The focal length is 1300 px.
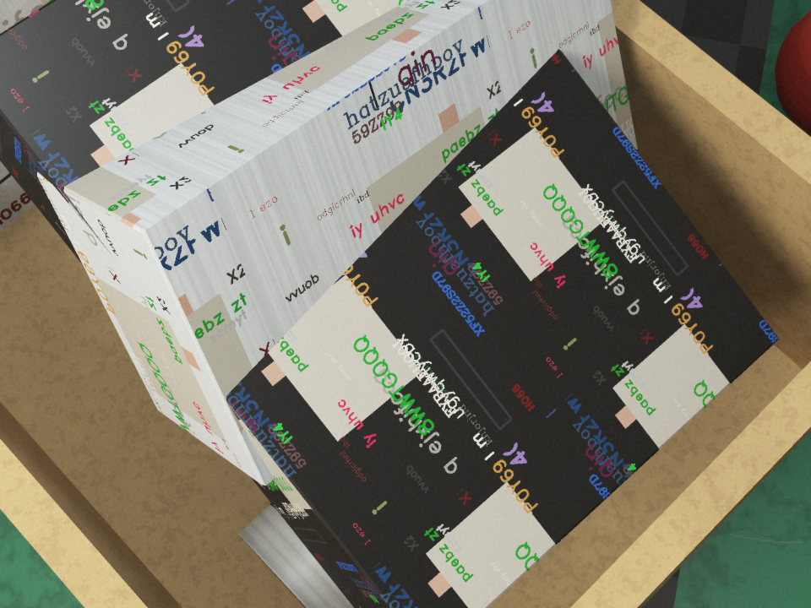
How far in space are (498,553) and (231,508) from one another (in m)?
0.16

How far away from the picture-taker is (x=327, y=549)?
15.23 inches

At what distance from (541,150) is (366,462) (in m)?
0.11

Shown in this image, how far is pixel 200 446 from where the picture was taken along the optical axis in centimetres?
50.8

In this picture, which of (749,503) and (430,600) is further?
(749,503)

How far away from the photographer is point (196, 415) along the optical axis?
15.30 inches

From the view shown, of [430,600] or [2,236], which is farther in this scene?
[2,236]

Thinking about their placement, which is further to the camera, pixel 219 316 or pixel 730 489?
pixel 730 489

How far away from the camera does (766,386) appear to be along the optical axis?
19.92 inches

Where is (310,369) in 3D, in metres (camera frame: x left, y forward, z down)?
(0.027, 0.367, 0.018)

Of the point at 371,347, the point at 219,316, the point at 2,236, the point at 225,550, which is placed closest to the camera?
the point at 219,316

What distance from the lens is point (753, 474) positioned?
376 millimetres

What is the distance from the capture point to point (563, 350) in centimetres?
38.9

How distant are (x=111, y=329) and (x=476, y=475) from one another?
0.688 ft

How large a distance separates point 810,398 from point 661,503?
0.12 metres

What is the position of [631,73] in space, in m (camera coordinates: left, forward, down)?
(-0.077, 0.446, -0.079)

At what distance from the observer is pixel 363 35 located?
381mm

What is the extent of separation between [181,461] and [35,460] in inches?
3.10

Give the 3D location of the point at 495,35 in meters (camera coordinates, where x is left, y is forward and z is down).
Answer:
(-0.026, 0.383, -0.079)

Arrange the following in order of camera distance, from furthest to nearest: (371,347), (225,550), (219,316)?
(225,550), (371,347), (219,316)

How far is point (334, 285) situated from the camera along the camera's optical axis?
1.222 feet

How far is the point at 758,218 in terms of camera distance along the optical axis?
44.9 cm
